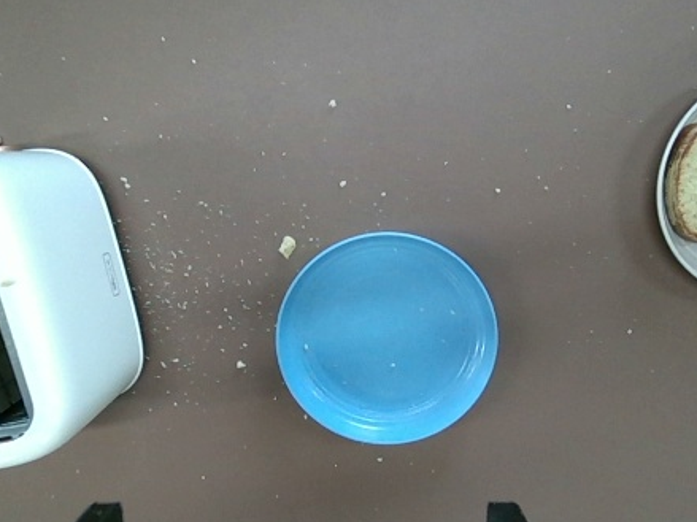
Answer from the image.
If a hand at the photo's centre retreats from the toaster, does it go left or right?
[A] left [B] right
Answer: B
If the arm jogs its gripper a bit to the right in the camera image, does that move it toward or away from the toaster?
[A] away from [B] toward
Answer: A
